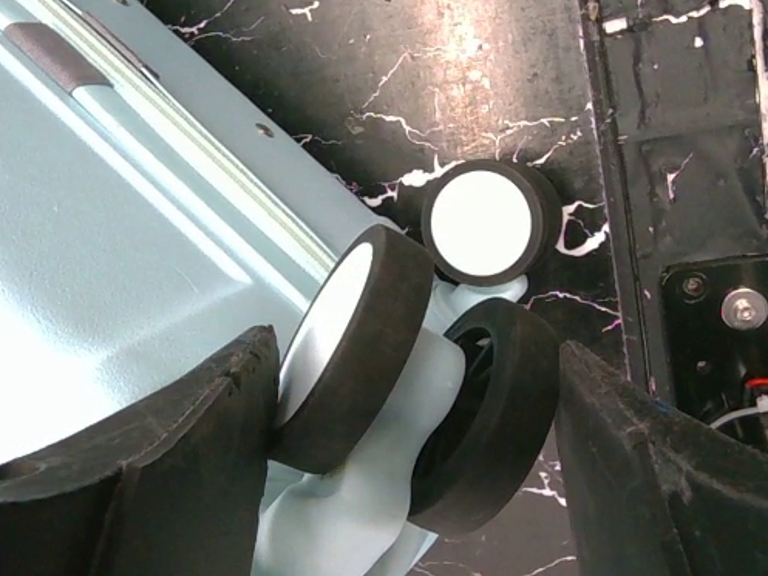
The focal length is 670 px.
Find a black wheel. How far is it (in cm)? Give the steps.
Position in the image: (478, 457)
Opposite edges: (462, 534), (516, 305)
Span in the image = √((516 - 462)² + (534 - 305)²) = 235 px
Physical span ≈ 4.5 cm
Depth = focal length · physical span / span in the image = 670 · 4.5 / 235 = 12.8 cm
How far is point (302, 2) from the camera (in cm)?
33.4
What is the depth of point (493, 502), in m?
0.125
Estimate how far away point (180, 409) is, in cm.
9.7
